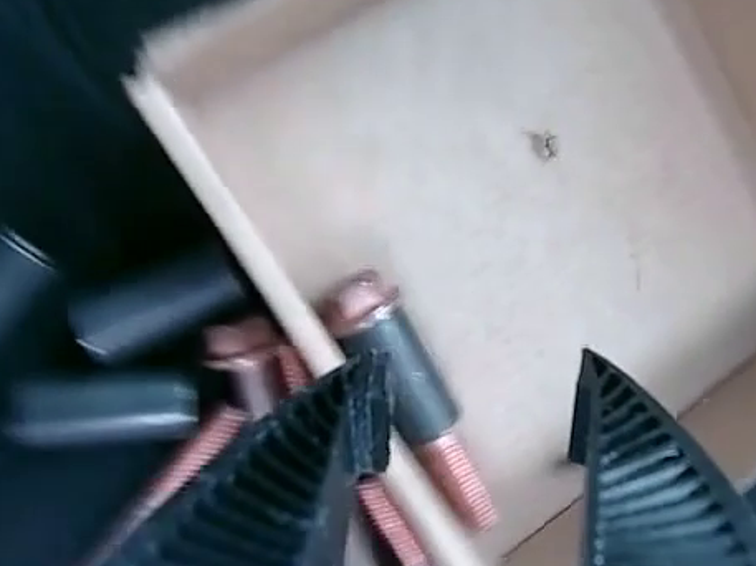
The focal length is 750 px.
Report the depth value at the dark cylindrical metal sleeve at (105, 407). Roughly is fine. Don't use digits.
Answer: seven inches
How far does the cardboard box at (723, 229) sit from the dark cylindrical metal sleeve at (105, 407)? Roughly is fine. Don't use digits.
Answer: seven inches
